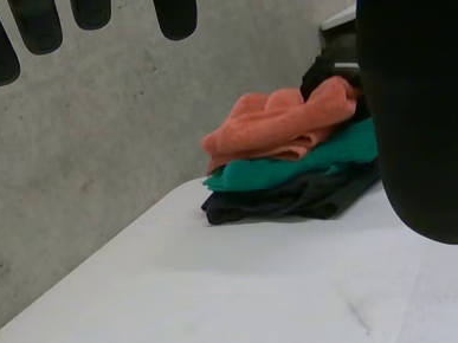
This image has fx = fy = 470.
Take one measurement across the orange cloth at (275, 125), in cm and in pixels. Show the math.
Physical size ≈ 20.7 cm
Edges: (203, 141), (353, 110)
Size in the image = √((353 − 203)² + (141 − 110)²) = 153 px
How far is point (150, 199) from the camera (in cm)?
94.2
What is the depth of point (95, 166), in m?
0.849
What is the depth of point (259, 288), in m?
0.482
